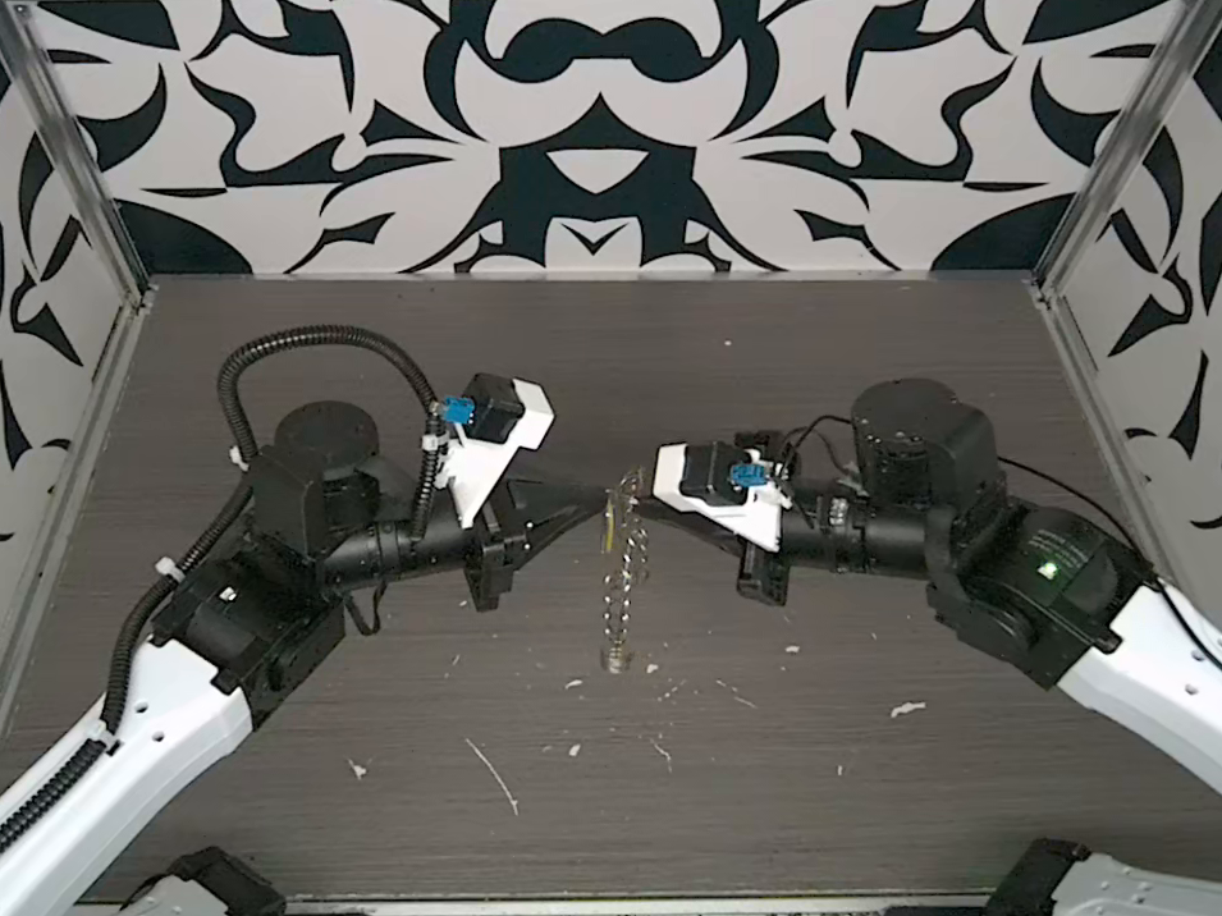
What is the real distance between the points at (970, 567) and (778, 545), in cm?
10.7
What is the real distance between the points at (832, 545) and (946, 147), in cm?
73.4
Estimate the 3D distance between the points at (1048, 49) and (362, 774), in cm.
100.2
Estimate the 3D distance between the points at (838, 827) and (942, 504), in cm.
44.6
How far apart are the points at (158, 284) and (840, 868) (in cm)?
101.6
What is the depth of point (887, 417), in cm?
51.8
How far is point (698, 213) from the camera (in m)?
1.208
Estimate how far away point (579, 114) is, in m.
1.095
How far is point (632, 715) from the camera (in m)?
0.886
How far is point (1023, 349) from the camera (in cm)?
120.7
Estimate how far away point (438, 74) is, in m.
1.054
